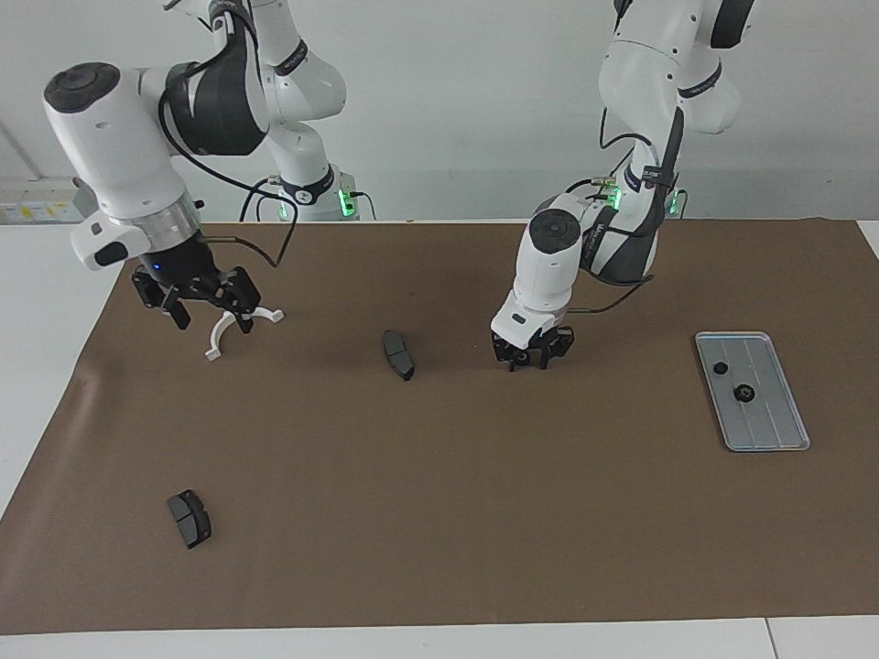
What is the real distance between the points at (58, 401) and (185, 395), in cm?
21.4
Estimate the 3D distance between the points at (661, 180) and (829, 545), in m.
0.61
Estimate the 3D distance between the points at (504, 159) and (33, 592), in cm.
160.7
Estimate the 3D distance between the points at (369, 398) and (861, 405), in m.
0.87
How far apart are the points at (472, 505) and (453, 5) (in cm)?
127.6
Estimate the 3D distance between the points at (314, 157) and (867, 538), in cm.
123.8
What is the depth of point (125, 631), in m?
0.77
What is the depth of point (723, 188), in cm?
202.6
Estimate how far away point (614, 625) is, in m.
0.78
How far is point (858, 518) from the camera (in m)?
0.88
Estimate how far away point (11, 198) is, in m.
1.84
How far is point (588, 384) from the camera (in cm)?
100.9
